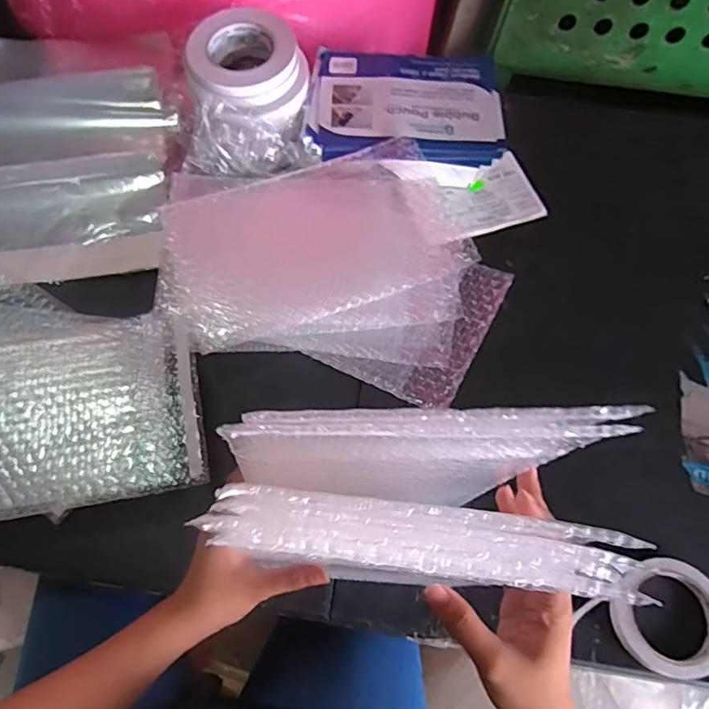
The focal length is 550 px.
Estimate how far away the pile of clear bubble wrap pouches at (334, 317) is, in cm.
60.9
